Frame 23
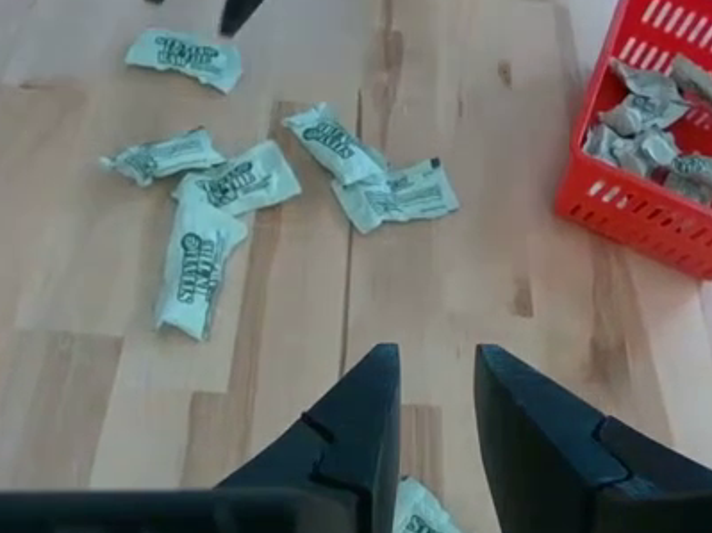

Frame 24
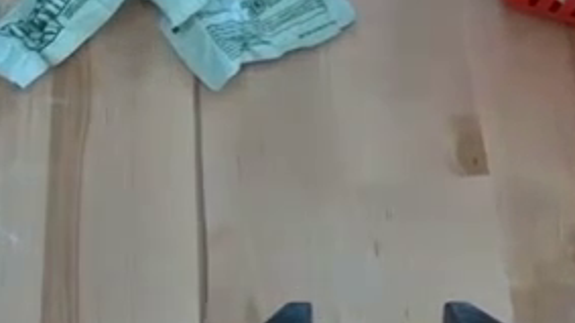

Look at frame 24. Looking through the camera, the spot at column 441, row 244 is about 188 mm away.
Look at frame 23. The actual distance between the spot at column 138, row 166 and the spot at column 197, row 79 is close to 69 mm.
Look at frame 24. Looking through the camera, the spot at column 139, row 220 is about 193 mm away.
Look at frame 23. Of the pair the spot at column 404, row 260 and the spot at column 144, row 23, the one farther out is the spot at column 144, row 23.
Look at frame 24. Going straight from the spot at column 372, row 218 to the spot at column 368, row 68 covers 50 mm.
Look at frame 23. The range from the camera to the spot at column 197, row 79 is 304 mm.
